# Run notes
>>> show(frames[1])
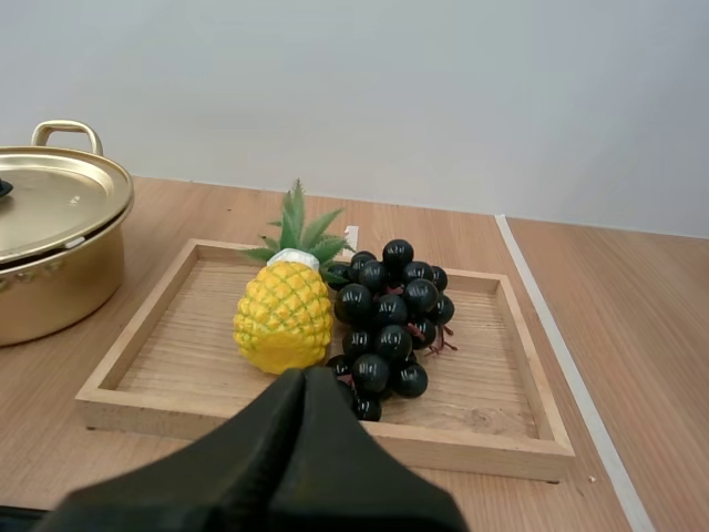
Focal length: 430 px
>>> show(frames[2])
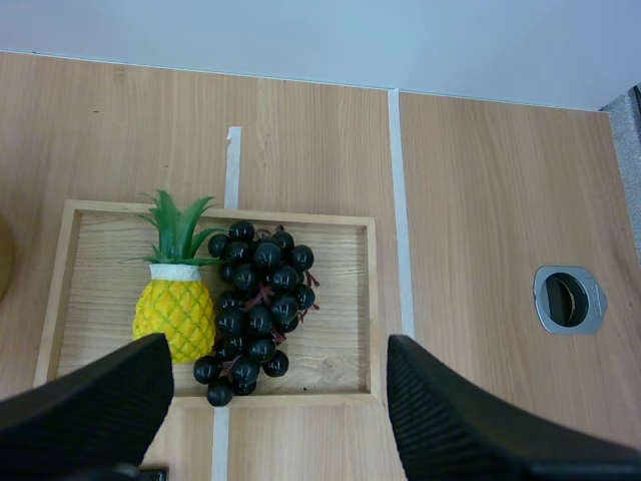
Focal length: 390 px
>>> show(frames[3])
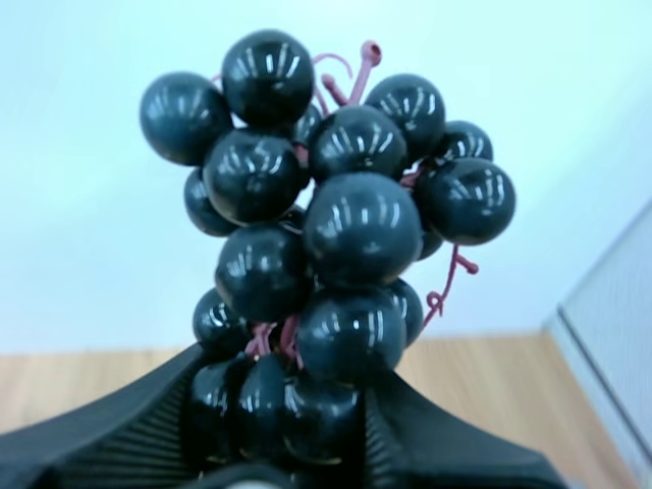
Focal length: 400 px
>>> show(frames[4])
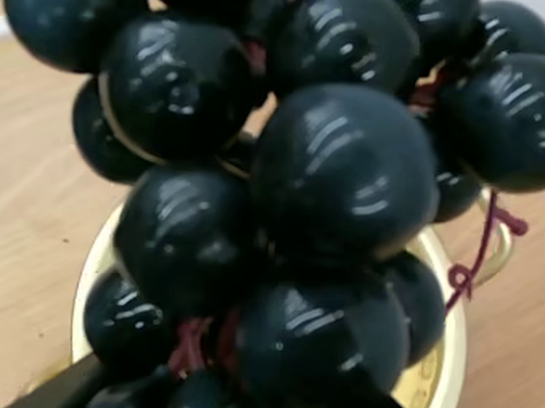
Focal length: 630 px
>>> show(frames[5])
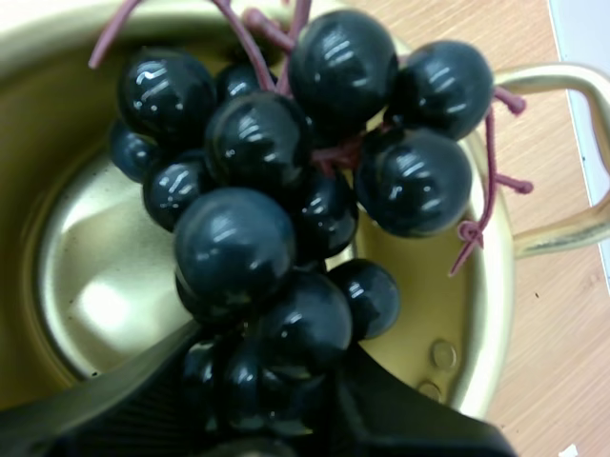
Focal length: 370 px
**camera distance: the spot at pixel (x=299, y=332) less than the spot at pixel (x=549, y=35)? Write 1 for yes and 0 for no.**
1

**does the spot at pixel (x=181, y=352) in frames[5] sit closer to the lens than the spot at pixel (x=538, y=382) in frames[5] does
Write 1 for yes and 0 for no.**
1

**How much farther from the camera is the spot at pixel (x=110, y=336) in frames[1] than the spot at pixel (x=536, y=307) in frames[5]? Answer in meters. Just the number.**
0.079

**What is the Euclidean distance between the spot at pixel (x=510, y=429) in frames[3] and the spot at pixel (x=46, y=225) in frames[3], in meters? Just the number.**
0.525

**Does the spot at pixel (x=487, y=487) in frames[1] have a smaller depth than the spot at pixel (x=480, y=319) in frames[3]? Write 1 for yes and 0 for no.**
1

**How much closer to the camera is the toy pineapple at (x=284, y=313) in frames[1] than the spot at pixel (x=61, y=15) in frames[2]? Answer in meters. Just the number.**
0.088

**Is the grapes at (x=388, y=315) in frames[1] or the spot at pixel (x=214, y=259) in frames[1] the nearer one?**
grapes at (x=388, y=315) in frames[1]

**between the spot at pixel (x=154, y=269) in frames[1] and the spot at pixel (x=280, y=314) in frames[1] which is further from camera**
spot at pixel (x=154, y=269) in frames[1]

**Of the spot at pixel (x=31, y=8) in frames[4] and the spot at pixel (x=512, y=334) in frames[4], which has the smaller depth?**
spot at pixel (x=31, y=8) in frames[4]

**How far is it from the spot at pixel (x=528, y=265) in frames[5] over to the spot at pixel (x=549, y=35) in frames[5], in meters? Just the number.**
0.119

